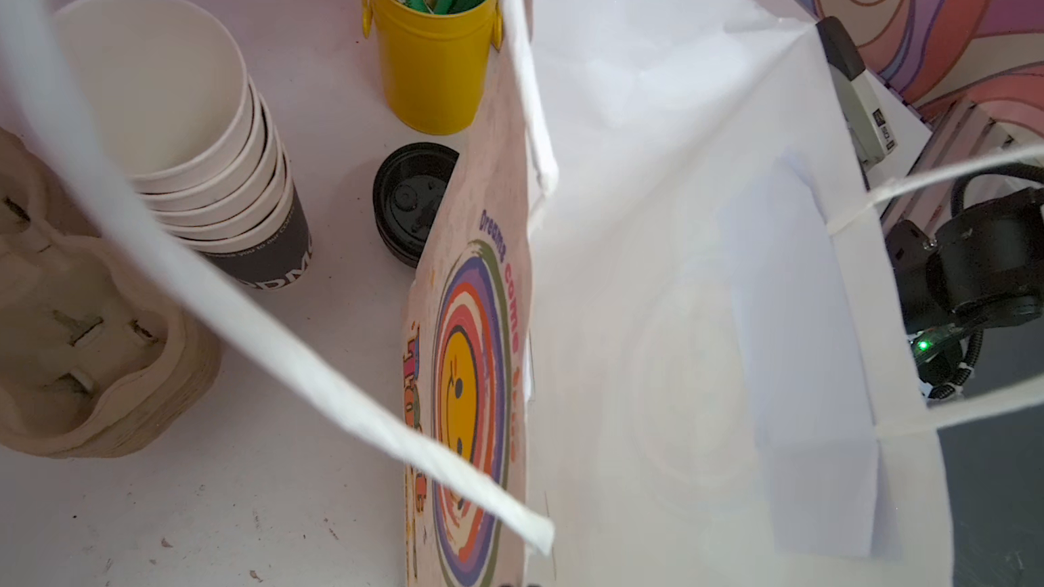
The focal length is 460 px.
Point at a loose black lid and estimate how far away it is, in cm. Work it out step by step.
Location: (417, 198)
Endpoints: (386, 246), (426, 142)
Size in pixels = √((426 − 386)² + (246 − 142)²) = 111 px
Actual size ≈ 8.4 cm
Depth = focal length × actual size ÷ size in pixels = 460 × 8.4 ÷ 111 = 34.8 cm
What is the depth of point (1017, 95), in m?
0.519
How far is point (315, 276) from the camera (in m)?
0.370
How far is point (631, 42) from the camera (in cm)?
14.9
